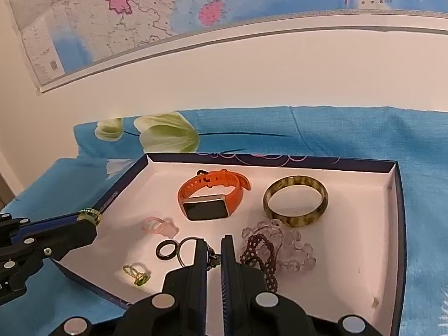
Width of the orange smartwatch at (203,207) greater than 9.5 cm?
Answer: no
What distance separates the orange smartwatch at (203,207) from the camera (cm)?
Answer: 26.3 cm
